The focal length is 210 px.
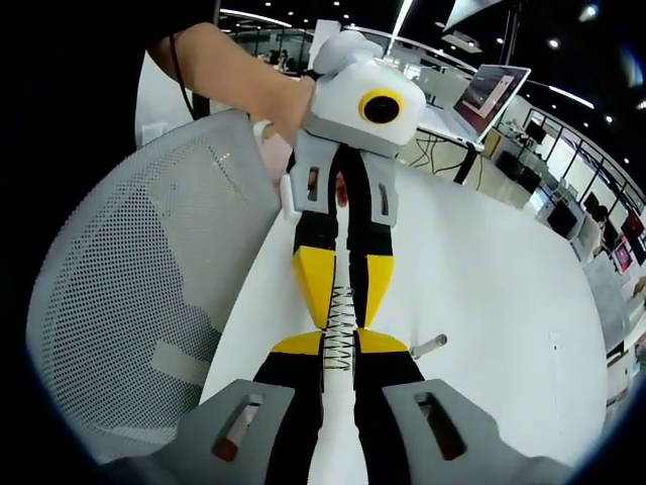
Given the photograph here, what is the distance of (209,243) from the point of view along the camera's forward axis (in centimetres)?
22.2

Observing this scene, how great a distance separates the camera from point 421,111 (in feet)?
0.363

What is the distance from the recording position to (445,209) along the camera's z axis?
16.76 inches

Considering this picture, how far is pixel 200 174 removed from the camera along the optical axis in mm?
202

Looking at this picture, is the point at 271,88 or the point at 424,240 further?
the point at 424,240

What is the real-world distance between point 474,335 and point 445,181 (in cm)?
44.3

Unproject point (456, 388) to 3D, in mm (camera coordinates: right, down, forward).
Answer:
(150, 179, 177)

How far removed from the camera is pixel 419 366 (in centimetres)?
19.8

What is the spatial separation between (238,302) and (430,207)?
15.67 inches

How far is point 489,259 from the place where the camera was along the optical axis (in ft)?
1.126

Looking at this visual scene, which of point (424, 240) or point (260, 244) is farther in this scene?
point (424, 240)

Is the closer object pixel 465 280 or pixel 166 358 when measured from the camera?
pixel 166 358

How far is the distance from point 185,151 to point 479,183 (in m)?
3.416

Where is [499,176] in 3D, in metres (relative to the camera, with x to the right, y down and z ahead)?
(3.425, -1.292, 3.253)

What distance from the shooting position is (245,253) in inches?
10.91

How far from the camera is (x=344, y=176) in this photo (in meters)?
0.174

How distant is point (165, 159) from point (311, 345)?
21.3cm
